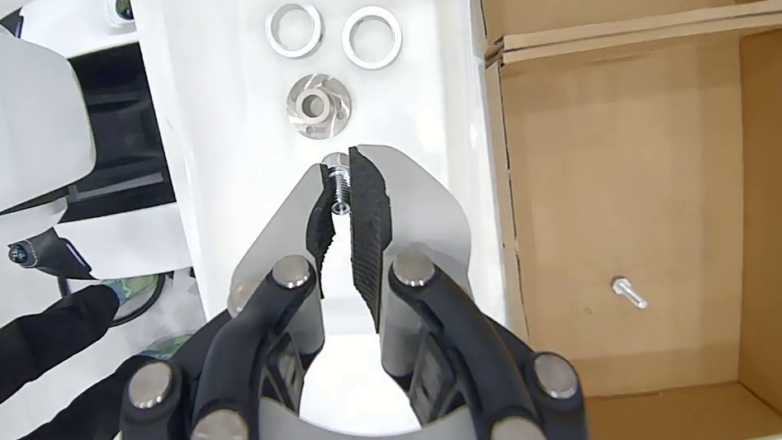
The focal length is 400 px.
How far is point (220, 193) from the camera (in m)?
0.357
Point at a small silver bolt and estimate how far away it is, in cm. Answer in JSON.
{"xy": [620, 283], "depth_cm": 33.6}
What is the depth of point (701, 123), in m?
0.312
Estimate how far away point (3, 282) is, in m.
1.289
